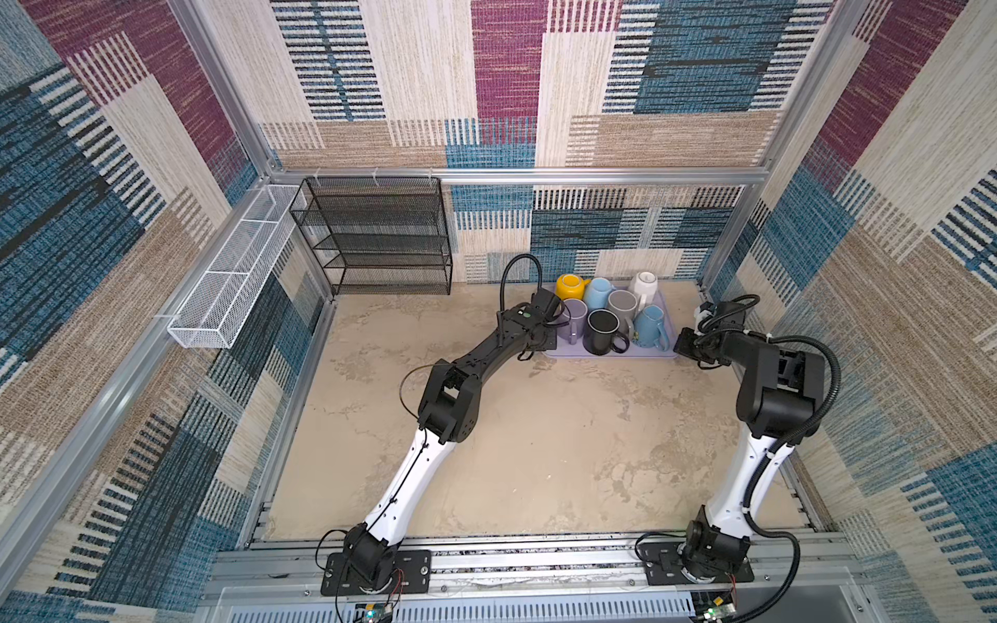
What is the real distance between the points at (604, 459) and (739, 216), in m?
0.739
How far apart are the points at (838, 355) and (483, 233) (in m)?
0.865
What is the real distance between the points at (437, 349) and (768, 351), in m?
0.766
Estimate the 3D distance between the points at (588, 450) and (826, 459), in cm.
48.6
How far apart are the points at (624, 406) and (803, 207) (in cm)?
59.2
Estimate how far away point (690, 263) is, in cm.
122.7
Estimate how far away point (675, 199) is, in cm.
105.5
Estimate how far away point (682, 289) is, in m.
1.223
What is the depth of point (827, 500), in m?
0.824
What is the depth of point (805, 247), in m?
0.859
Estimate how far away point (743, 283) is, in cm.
109.4
